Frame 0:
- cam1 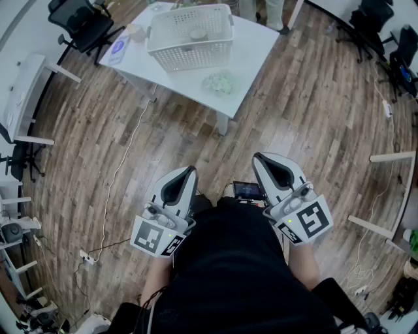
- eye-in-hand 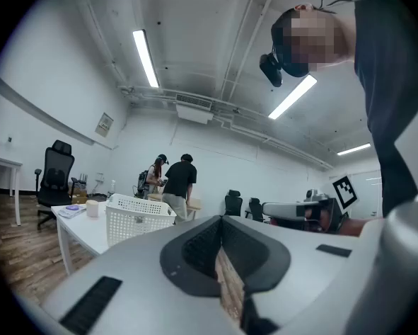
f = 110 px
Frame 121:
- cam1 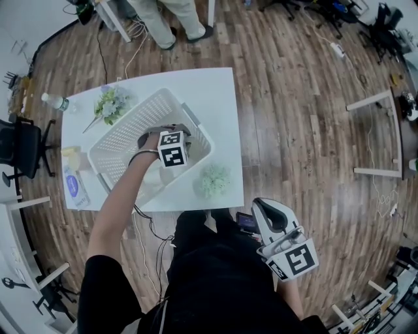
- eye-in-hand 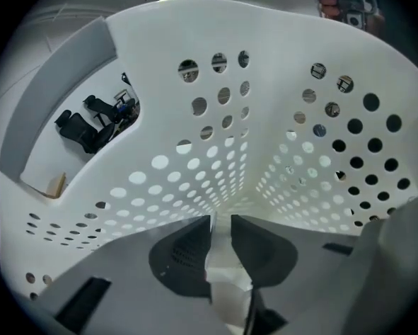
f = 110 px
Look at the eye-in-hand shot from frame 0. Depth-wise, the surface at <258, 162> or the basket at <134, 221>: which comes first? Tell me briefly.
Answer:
Going with the basket at <134, 221>.
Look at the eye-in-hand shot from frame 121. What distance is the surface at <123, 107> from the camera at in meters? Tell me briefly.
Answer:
I'd say 1.6 meters.
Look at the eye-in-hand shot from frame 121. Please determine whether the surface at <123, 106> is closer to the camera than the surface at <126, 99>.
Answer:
Yes.
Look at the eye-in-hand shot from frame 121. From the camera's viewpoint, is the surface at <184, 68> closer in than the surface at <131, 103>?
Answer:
Yes.
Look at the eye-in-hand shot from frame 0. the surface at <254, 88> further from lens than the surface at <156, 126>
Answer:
No.
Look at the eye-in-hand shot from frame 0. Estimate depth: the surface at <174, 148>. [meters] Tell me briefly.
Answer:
Roughly 2.9 meters from the viewpoint.
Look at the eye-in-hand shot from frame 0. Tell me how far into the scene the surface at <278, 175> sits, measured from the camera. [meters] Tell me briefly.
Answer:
Around 3.0 meters.
